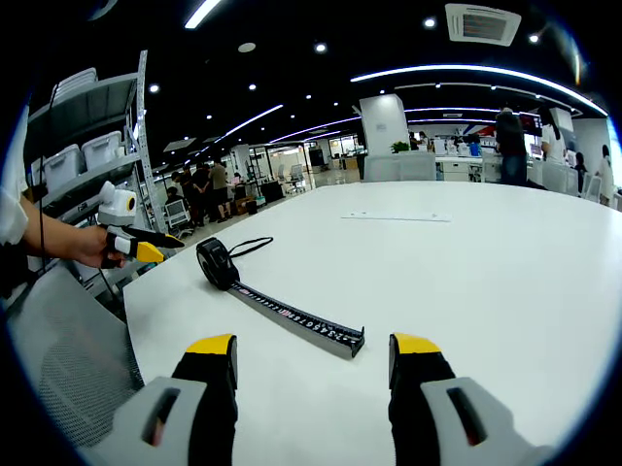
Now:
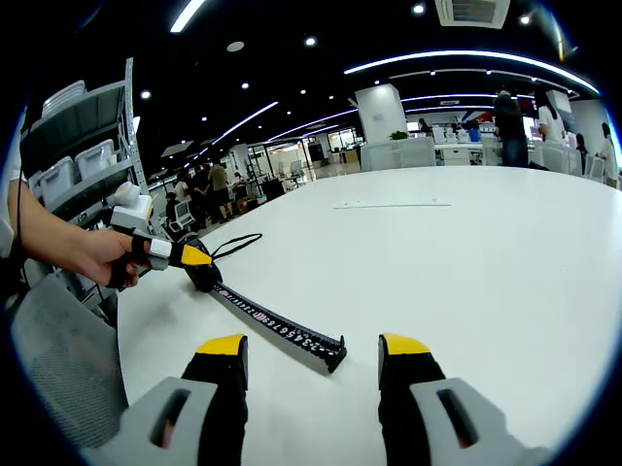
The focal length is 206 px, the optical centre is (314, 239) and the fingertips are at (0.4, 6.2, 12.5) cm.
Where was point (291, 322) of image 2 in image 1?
[315, 317]
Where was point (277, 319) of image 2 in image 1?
[302, 315]
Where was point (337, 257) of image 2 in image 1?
[348, 264]
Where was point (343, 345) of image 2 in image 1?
[363, 334]
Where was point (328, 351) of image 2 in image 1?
[350, 340]
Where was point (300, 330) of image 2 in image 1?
[325, 324]
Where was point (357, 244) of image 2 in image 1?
[364, 252]
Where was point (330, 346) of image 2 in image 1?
[352, 336]
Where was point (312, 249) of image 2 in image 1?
[324, 254]
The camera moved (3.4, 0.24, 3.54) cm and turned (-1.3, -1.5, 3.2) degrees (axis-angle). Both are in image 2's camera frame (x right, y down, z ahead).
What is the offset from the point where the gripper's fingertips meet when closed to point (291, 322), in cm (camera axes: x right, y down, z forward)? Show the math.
Same point in image 1: (315, 317)
Lens distortion: small
Corrected for the turn = (315, 317) rotated by (1.3, 1.5, -3.2) degrees = (325, 311)
Disparity in x = 325 - 291 = 34 px
Pixels from centre = 325 - 314 = 11 px
Depth = (focal length * move right - pixels from centre * move ahead) / disparity = (206 * 3.4 - 11 * 3.54) / 34 = (700.4 - 38.94) / 34 = 661.46 / 34 = 19.5 cm
Right of the camera ≈ -2.3 cm
Down from the camera ≈ 8.4 cm
Offset = (right, down, depth) - fingertips = (-2.3, 8.4, 19.5) - (0.4, 6.2, 12.5) = (-2.7, 2.2, 7.0) cm
Between the fingers? no
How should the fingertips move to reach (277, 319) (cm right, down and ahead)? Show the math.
Same point in image 1: (302, 315)
Lens distortion: small
Corrected for the turn = (302, 315) rotated by (1.3, 1.5, -3.2) degrees = (312, 310)
Disparity in x = 312 - 277 = 35 px
Pixels from centre = 312 - 314 = -2 px
Depth = (focal length * move right - pixels from centre * move ahead) / disparity = (206 * 3.4 - (-2) * 3.54) / 35 = (700.4 - (-7.08)) / 35 = 707.48 / 35 = 20.2 cm
Right of the camera ≈ -3.9 cm
Down from the camera ≈ 8.5 cm
Offset = (right, down, depth) - fingertips = (-3.9, 8.5, 20.2) - (0.4, 6.2, 12.5) = (-4.3, 2.3, 7.7) cm
Between the fingers? no
